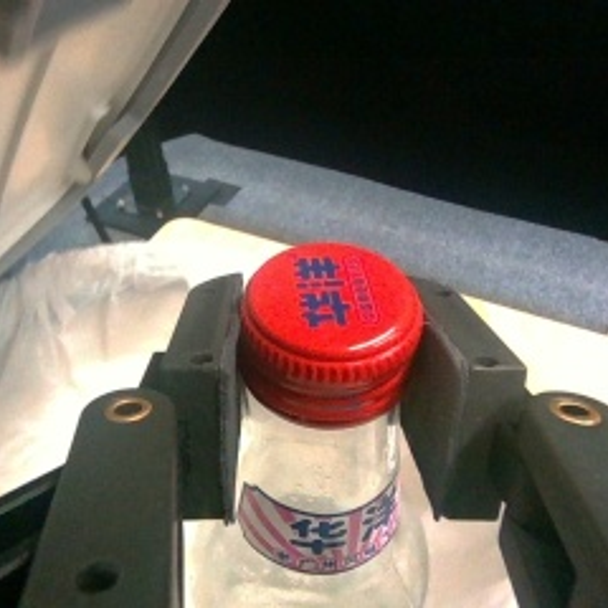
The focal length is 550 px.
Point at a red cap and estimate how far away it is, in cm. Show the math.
Pixel: (333, 315)
Edges: (244, 306), (410, 361)
Apparent span = sqrt((410 - 244)^2 + (361 - 306)^2) = 175 px
Real span: about 2.8 cm
Depth = focal length * real span / apparent span = 550 * 2.8 / 175 = 8.8 cm
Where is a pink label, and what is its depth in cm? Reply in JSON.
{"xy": [317, 543], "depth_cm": 9.7}
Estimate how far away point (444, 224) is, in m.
1.562
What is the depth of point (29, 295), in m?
0.211
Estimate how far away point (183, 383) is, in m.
0.077
